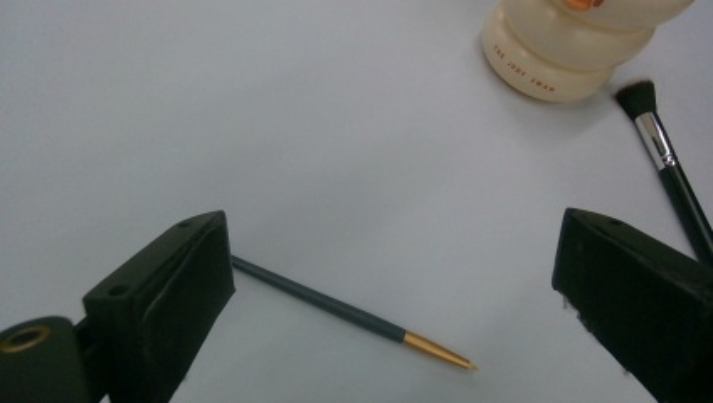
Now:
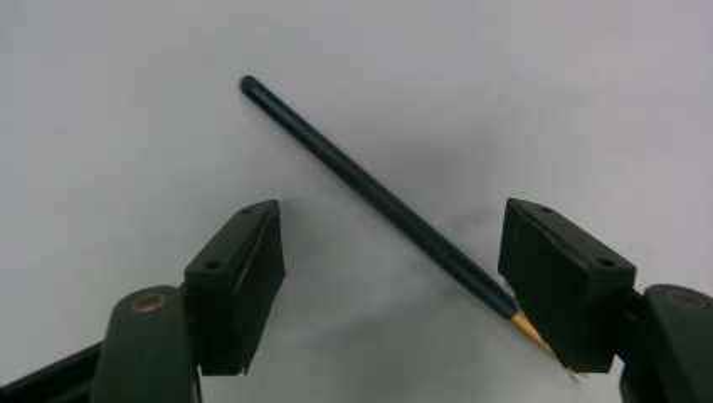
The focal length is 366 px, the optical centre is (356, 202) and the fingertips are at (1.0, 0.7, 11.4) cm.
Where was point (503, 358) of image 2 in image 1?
[414, 375]
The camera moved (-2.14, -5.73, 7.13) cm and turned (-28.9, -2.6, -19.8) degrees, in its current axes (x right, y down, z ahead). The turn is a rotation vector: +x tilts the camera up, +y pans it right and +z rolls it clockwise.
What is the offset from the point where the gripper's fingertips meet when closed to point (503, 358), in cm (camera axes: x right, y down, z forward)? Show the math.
In image 1: (414, 375)
Lens distortion: small
Corrected for the turn = (414, 375) rotated by (28.9, 2.6, 19.8) degrees = (398, 194)
Parallax in y = 194 - 358 = -164 px
Pixels from centre = 194 - 202 = -8 px
Depth = (focal length × move down - pixels from centre × move ahead) / parallax = (366 × (-5.73) - (-8) × 7.13) / (-164) = (-2097.18 - (-57.04)) / (-164) = -2040.14 / (-164) = 12.4 cm
Right of the camera = (x - centre x) × depth / focal length = (503 - 356) × 12.4 / 366 = 5.0 cm
Down from the camera = (y - centre y) × depth / focal length = (358 - 202) × 12.4 / 366 = 5.3 cm
Offset = (right, down, depth) - fingertips = (5.0, 5.3, 12.4) - (1.0, 0.7, 11.4) = (4.0, 4.6, 1.0) cm
Between the fingers? no
